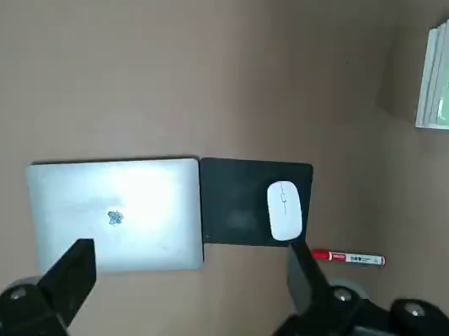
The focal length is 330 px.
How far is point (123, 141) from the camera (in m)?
0.58
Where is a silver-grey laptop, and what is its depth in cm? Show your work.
Location: (137, 207)
Opposite edges: (34, 220), (199, 213)
Apparent size = √((199 - 34)² + (220 - 213)²) = 165 px
Real size ≈ 30.3 cm
Distance = focal length × real size / apparent size = 330 × 30.3 / 165 = 60.6 cm
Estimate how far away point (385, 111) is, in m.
0.58
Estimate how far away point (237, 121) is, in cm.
58.1
